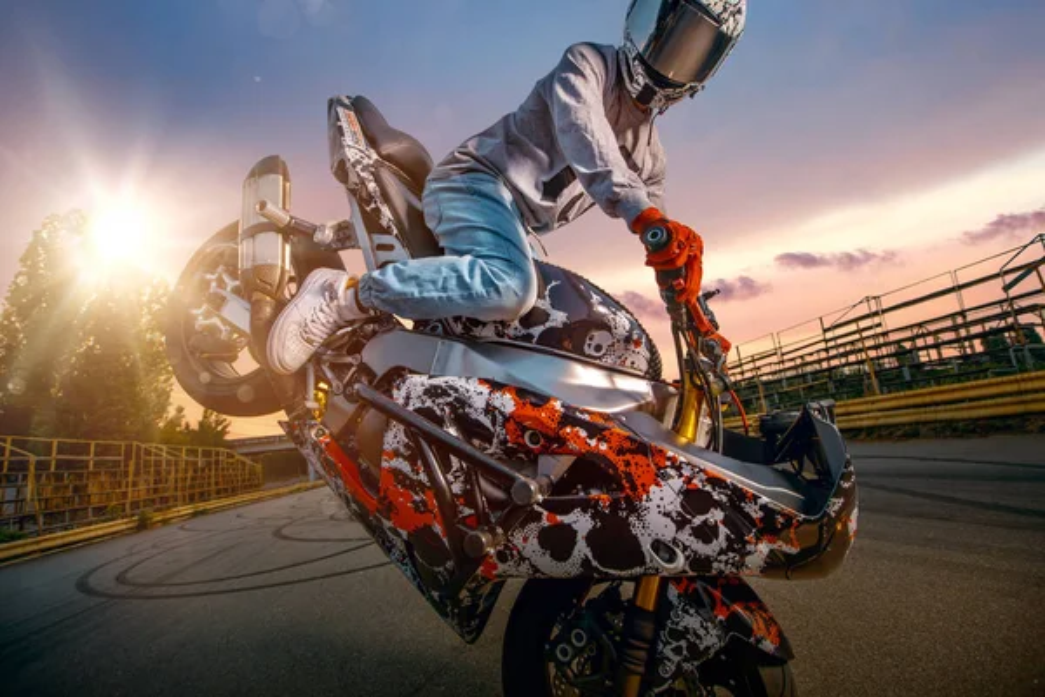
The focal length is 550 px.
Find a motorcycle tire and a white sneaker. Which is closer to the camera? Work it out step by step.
Motorcycle tire: pixel (188, 337), depth ~ 171.6 cm
White sneaker: pixel (312, 318), depth ~ 122.2 cm
Comparison: 122.2 < 171.6
Closer to the camera: white sneaker
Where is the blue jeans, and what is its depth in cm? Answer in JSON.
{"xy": [467, 260], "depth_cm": 115.0}
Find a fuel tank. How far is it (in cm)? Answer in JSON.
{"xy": [570, 324], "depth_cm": 108.0}
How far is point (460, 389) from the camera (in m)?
0.959
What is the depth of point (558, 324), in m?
1.084
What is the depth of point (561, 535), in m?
0.832
